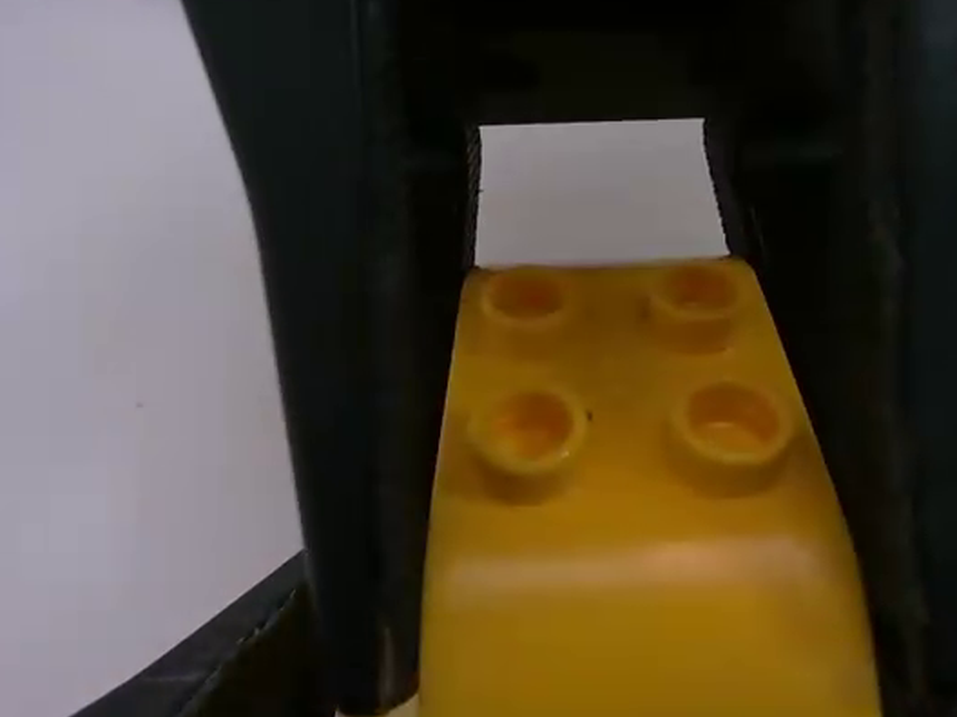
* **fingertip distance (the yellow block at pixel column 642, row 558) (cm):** 5
